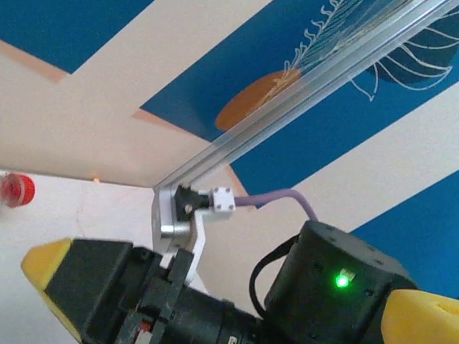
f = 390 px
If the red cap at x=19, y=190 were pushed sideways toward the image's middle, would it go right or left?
Right.

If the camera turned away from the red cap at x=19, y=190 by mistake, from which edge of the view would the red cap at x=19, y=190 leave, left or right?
Left.

